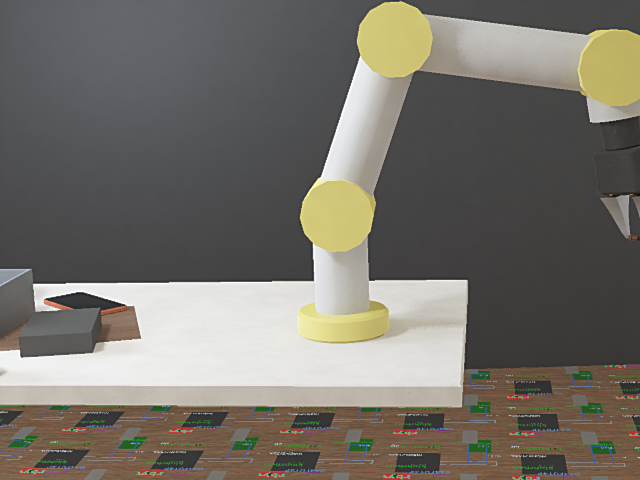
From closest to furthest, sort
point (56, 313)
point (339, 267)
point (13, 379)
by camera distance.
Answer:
point (13, 379)
point (339, 267)
point (56, 313)

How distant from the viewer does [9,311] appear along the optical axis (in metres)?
1.790

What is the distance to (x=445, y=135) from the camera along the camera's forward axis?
13.679 ft

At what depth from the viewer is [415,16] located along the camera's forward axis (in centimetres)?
156.2

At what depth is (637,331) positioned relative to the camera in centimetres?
427.6

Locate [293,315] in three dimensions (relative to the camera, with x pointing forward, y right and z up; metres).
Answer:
(1.816, -0.041, -0.118)

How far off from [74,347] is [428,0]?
2736mm

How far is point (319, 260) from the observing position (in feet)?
5.458

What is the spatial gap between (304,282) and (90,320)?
46.2 centimetres

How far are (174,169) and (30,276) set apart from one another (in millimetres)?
2371

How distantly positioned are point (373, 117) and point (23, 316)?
0.659m

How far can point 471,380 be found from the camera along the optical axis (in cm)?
418.7

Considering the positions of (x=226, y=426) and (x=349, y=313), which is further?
(x=226, y=426)

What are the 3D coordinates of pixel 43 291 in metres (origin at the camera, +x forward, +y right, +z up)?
(2.061, -0.489, -0.091)

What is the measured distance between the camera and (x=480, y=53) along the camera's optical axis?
1.581 meters

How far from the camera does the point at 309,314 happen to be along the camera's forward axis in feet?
5.491

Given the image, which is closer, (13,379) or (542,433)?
(13,379)

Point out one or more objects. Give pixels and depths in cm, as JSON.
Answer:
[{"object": "box", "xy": [60, 332], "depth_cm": 164.4}]
